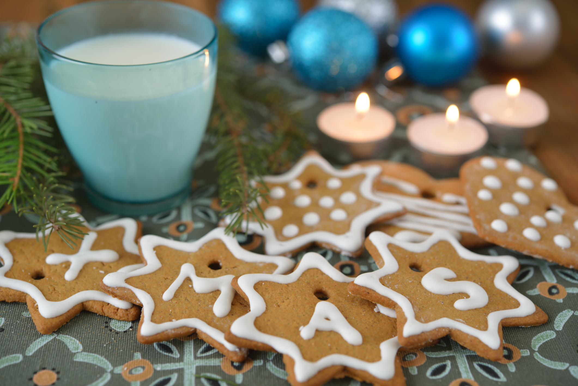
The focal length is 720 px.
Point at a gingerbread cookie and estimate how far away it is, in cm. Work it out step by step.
Position in the image: (446, 293)
Edges: (359, 275), (543, 322)
Apparent size = √((543 - 359)² + (322 - 275)²) = 190 px
True size ≈ 7.5 cm
Distance = focal length × true size / apparent size = 720 × 7.5 / 190 = 28.4 cm
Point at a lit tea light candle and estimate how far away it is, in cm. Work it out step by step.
Position in the image: (445, 141)
Edges: (411, 148), (487, 132)
Apparent size = √((487 - 411)² + (148 - 132)²) = 78 px
True size ≈ 4.0 cm
Distance = focal length × true size / apparent size = 720 × 4.0 / 78 = 36.9 cm
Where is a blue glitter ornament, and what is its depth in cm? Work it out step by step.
Position in the image: (332, 49)
Edges: (287, 37), (376, 60)
Apparent size = √((376 - 287)² + (60 - 37)²) = 92 px
True size ≈ 5.3 cm
Distance = focal length × true size / apparent size = 720 × 5.3 / 92 = 41.5 cm
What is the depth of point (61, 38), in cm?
31.3
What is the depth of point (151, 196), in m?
0.330
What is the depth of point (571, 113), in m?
0.419
